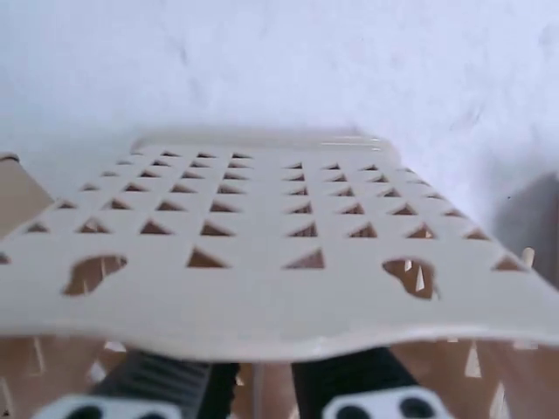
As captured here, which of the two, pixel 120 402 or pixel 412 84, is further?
pixel 412 84

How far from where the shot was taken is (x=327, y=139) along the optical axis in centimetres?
20.8

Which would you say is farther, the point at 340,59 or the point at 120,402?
the point at 340,59

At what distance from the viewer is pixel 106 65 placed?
0.205m

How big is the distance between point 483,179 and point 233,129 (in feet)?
0.440

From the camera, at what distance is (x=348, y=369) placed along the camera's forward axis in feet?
0.283

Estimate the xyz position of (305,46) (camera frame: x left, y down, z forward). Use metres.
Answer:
(-0.017, -0.078, 0.195)

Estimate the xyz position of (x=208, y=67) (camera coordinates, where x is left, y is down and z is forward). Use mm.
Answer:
(32, -70, 203)

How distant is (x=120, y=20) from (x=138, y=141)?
5.9 centimetres

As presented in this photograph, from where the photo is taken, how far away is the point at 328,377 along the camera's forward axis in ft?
0.282

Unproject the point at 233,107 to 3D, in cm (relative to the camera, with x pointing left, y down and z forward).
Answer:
(1.9, -5.1, 20.6)

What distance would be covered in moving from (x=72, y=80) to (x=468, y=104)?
0.202m

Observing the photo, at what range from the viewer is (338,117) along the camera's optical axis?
0.203 metres

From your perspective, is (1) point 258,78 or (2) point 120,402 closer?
(2) point 120,402

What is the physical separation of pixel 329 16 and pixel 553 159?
138 mm

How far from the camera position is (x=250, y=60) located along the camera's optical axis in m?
0.200

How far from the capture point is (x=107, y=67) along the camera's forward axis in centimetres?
20.6

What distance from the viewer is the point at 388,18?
18.7 centimetres

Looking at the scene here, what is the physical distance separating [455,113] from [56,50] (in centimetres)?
20.4

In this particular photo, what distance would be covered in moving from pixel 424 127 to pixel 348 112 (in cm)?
3.8

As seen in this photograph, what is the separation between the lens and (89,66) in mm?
206
